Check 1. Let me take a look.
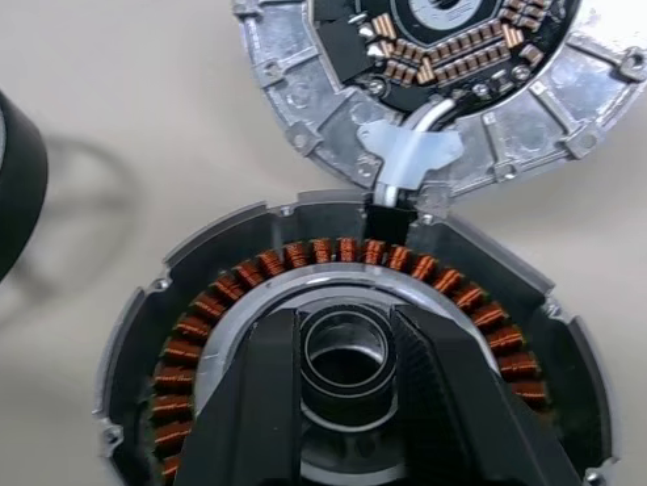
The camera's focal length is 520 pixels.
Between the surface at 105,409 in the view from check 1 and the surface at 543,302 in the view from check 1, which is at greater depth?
surface at 543,302 in the view from check 1
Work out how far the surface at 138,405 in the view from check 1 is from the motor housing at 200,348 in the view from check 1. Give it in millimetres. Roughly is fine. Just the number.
16
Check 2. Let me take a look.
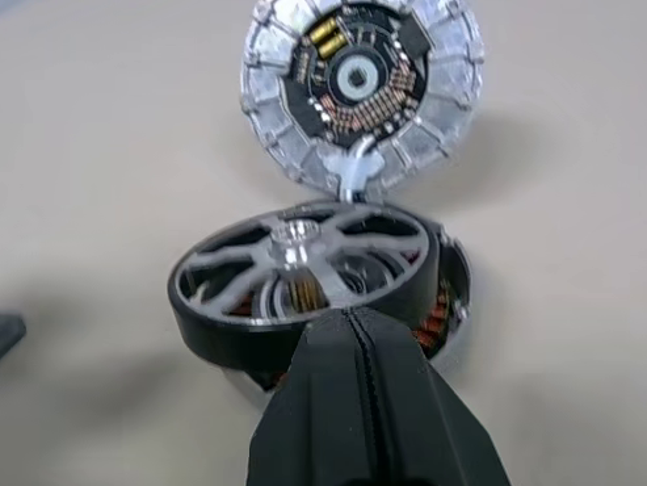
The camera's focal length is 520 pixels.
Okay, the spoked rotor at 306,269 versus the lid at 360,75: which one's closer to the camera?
spoked rotor
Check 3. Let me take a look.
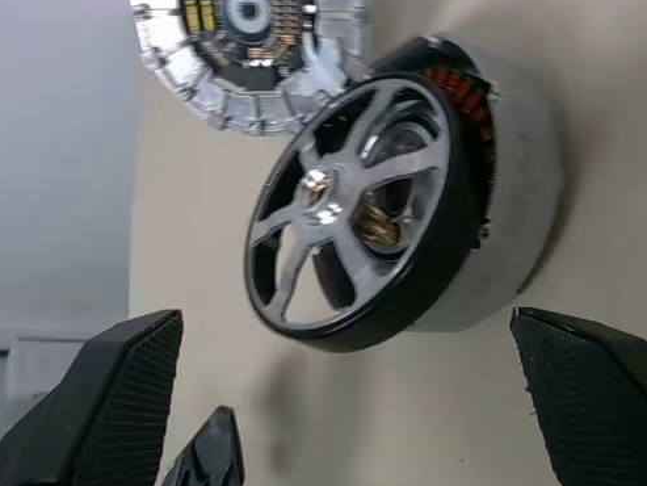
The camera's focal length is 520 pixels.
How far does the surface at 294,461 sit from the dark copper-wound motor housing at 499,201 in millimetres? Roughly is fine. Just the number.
177
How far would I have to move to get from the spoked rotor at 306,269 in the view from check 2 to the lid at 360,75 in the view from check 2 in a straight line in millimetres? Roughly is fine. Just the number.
89
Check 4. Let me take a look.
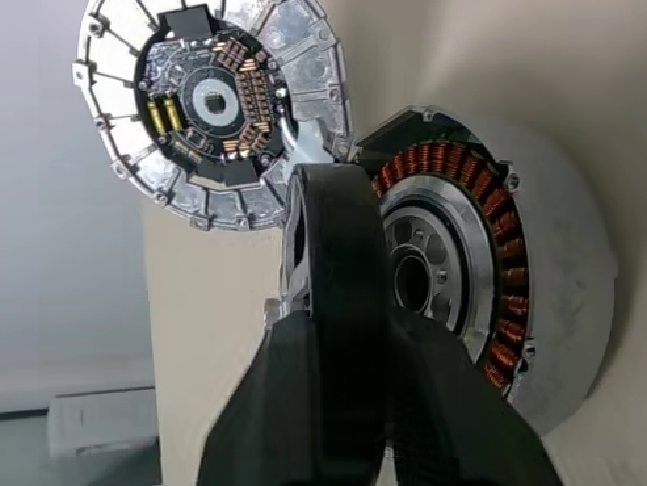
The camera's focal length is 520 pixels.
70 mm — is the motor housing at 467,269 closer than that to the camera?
No
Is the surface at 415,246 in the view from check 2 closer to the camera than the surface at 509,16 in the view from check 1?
No
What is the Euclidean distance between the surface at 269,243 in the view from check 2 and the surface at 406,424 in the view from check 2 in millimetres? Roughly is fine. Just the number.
109
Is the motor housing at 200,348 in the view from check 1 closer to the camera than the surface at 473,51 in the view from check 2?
Yes
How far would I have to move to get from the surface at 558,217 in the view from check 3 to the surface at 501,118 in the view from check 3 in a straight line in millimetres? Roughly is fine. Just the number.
34
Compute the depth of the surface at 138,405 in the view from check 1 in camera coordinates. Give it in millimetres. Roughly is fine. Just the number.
93
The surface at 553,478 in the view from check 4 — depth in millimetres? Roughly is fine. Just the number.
62
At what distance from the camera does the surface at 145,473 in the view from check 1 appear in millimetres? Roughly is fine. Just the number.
85
